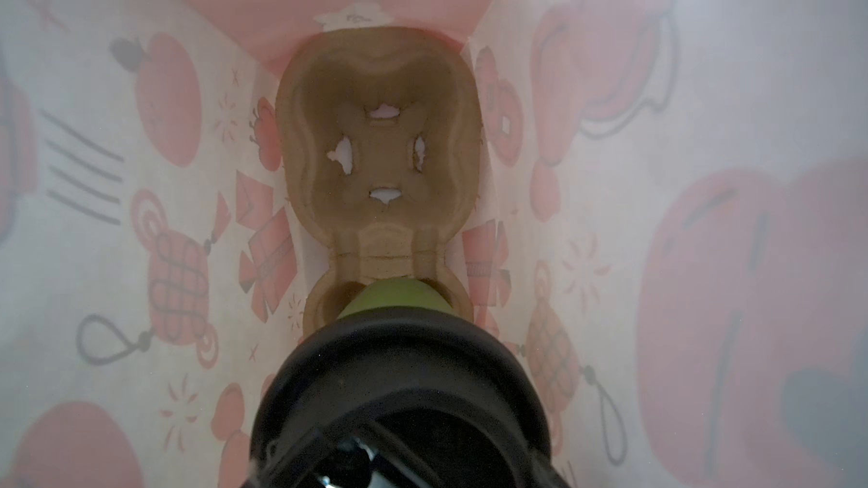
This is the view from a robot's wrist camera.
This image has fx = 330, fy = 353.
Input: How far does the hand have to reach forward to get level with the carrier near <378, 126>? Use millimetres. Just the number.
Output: 123
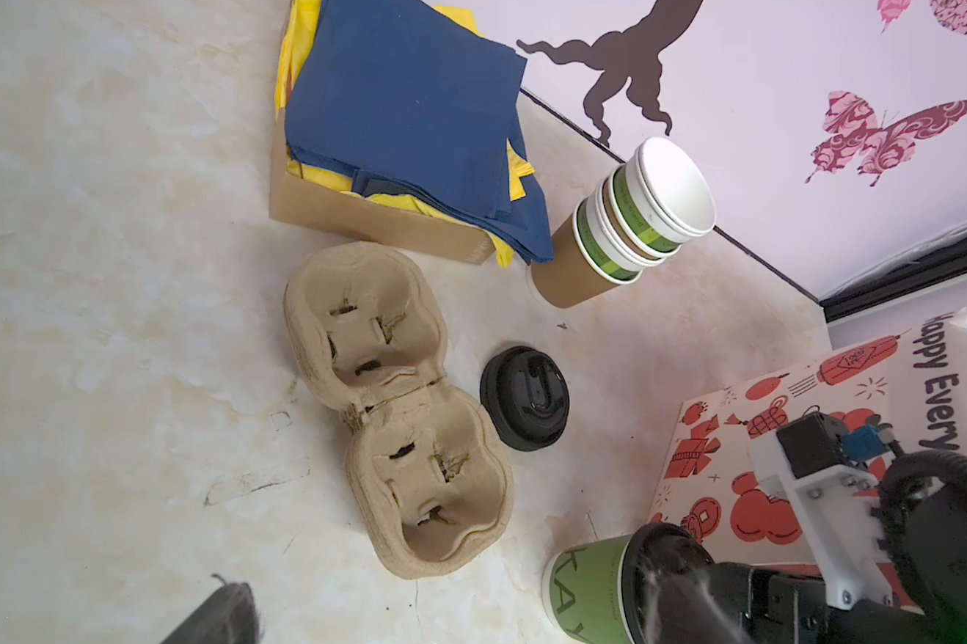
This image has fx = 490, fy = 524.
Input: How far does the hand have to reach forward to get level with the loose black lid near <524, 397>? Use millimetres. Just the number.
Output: 299
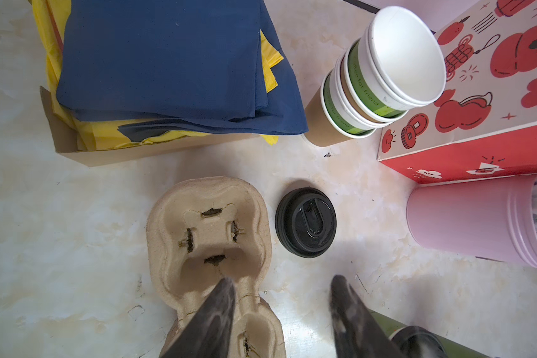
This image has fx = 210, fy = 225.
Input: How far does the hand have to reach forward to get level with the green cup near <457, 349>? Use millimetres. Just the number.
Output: 90
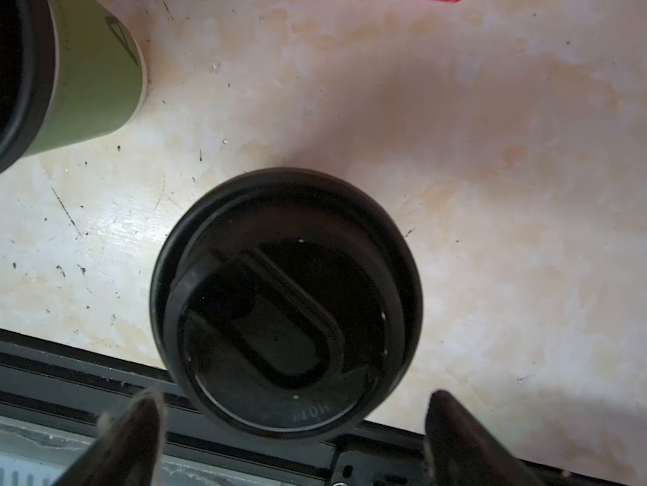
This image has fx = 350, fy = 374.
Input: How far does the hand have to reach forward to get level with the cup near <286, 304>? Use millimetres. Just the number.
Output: 13
